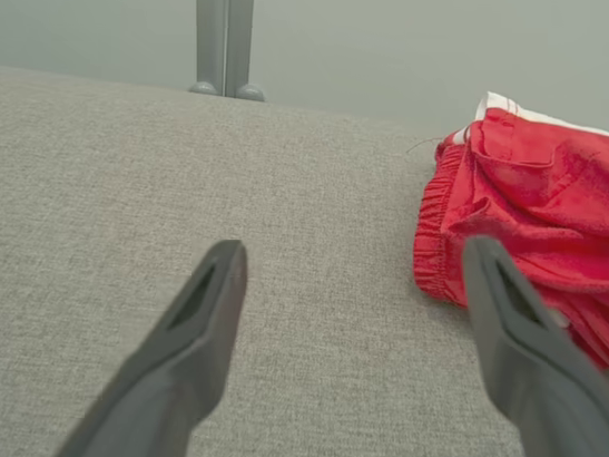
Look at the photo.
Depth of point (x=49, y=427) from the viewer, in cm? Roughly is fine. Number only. 19
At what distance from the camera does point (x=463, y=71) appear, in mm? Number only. 751
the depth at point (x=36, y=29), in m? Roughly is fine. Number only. 0.71
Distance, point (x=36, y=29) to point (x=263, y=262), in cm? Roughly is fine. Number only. 61
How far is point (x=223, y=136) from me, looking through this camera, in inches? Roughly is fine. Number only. 15
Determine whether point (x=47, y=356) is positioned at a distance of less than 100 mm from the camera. no
